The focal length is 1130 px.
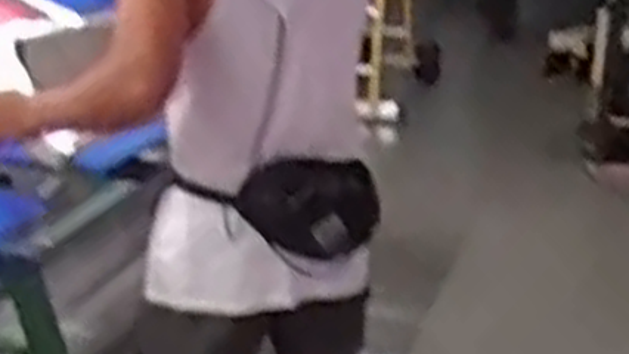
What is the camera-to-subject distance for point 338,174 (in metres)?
1.78

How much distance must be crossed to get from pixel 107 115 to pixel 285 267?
1.222 ft

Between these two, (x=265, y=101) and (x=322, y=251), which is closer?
(x=265, y=101)

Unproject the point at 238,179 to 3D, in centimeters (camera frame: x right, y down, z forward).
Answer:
(-11.8, 0.4, 174.6)

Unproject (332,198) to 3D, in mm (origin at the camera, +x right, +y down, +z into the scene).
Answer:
(29, 34, 1789)

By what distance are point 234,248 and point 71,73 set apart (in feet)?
1.21

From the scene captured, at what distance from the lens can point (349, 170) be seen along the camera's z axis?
1770 millimetres

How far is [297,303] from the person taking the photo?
182.0cm

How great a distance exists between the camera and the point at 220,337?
1847 millimetres

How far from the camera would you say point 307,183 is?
176.2 cm

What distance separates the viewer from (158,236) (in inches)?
69.38

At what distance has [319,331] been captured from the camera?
188.5cm

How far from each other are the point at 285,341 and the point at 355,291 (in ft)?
0.50

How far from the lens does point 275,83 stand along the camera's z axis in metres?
1.64

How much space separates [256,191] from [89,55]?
0.33m

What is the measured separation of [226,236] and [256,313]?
173mm

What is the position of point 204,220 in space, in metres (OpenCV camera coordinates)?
(-0.167, 0.066, 1.710)

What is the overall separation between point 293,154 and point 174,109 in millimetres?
194

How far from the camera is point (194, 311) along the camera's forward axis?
1.83m
